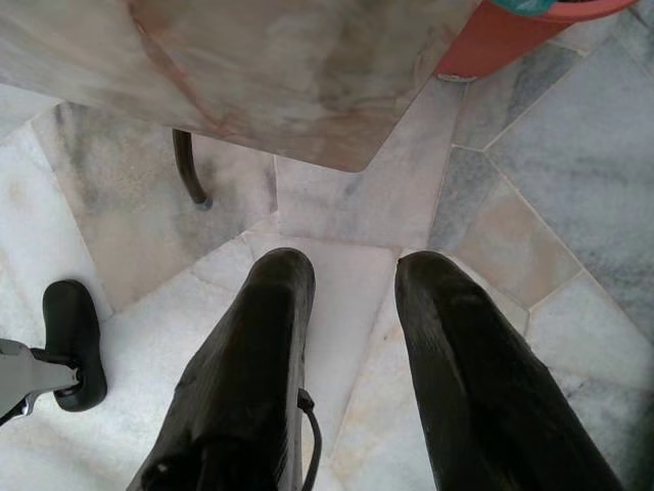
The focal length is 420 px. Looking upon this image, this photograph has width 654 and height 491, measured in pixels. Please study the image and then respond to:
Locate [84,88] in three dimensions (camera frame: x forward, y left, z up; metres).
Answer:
(0.304, 0.179, 0.113)

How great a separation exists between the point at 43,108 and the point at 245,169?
0.317 meters

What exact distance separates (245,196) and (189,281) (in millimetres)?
158

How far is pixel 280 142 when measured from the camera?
31.9cm

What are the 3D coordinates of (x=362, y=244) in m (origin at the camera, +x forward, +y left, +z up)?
(0.640, -0.060, -0.007)

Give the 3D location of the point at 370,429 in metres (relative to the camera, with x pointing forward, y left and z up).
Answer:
(0.647, -0.074, -0.300)

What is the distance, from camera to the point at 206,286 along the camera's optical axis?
0.635 m

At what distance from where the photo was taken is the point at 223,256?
0.635 meters

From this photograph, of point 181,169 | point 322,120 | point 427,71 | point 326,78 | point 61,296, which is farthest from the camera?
point 61,296

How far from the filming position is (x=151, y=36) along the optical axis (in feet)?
0.623

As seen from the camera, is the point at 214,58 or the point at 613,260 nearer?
the point at 214,58

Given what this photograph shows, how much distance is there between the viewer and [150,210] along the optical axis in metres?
0.629

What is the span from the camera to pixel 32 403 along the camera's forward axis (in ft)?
1.655

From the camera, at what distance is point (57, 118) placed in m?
0.619

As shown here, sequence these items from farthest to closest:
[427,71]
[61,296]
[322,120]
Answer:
[61,296] > [322,120] > [427,71]

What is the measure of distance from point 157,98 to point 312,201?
36.9cm

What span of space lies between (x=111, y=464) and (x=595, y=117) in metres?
0.934

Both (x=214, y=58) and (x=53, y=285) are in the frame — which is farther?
(x=53, y=285)

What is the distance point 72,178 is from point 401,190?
506mm

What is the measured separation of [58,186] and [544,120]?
30.02 inches

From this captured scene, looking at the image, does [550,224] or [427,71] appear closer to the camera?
[427,71]

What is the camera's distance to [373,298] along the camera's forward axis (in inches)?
25.29

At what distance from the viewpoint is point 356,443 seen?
2.124 ft
